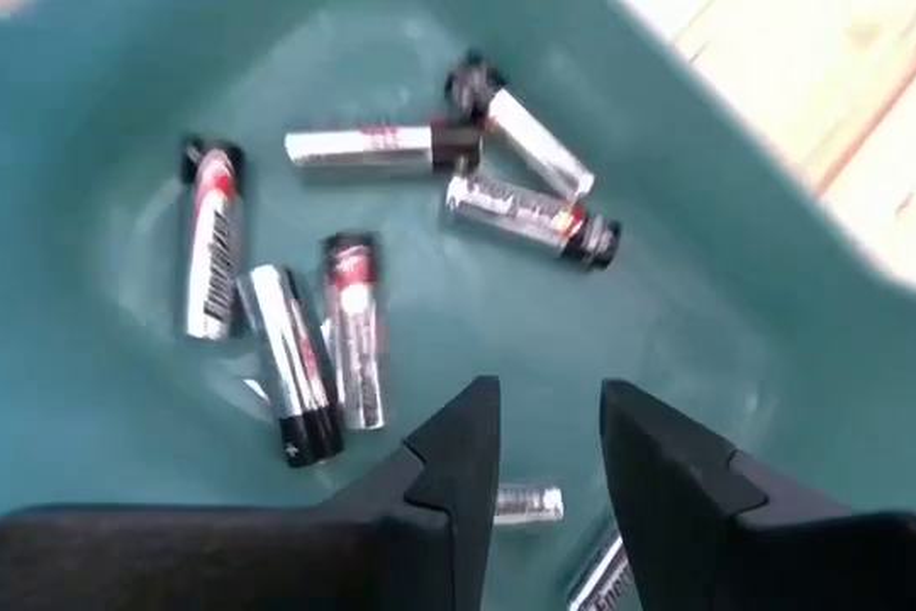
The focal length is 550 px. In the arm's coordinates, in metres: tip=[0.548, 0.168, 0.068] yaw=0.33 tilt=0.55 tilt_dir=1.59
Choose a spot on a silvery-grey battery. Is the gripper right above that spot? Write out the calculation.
Silvery-grey battery: pixel (477, 92)
Spot straight below the gripper: (512, 407)
Gap right in the picture ≈ -0.014 m
Gap up in the picture ≈ 0.081 m
Picture right, in the arm's axes = (cos(yaw), sin(yaw)) = (cos(0.33), sin(0.33)) = (0.946, 0.324)
Picture up, in the arm's axes = (-sin(yaw), cos(yaw)) = (-0.324, 0.946)
Move = gap right * picture right + gap up * picture up = -0.014 * (0.946, 0.324) + 0.081 * (-0.324, 0.946) = (-0.039, 0.072) m
Target = tip + move = (0.548, 0.168) + (-0.039, 0.072) = (0.509, 0.240) m
Distance to move = sqrt((-0.039)^2 + 0.072^2) = 0.082 m
Lined up (within 0.02 m)? 0.082 >= 0.02, so no
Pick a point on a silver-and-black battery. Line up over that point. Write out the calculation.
Silver-and-black battery: pixel (301, 396)
Spot straight below the gripper: (512, 407)
Gap right in the picture ≈ -0.054 m
Gap up in the picture ≈ 0.003 m
Picture right, in the arm's axes = (cos(yaw), sin(yaw)) = (cos(0.33), sin(0.33)) = (0.946, 0.324)
Picture up, in the arm's axes = (-sin(yaw), cos(yaw)) = (-0.324, 0.946)
Move = gap right * picture right + gap up * picture up = -0.054 * (0.946, 0.324) + 0.003 * (-0.324, 0.946) = (-0.052, -0.015) m
Target = tip + move = (0.548, 0.168) + (-0.052, -0.015) = (0.496, 0.153) m
Distance to move = sqrt((-0.052)^2 + (-0.015)^2) = 0.054 m
Lined up before moving (within 0.02 m)? 0.054 >= 0.02, so no
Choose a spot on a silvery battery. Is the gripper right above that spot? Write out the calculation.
Silvery battery: pixel (211, 160)
Spot straight below the gripper: (512, 407)
Gap right in the picture ≈ -0.077 m
Gap up in the picture ≈ 0.057 m
Picture right, in the arm's axes = (cos(yaw), sin(yaw)) = (cos(0.33), sin(0.33)) = (0.946, 0.324)
Picture up, in the arm's axes = (-sin(yaw), cos(yaw)) = (-0.324, 0.946)
Move = gap right * picture right + gap up * picture up = -0.077 * (0.946, 0.324) + 0.057 * (-0.324, 0.946) = (-0.091, 0.029) m
Target = tip + move = (0.548, 0.168) + (-0.091, 0.029) = (0.457, 0.197) m
Distance to move = sqrt((-0.091)^2 + 0.029^2) = 0.096 m
Lined up (within 0.02 m)? 0.096 >= 0.02, so no
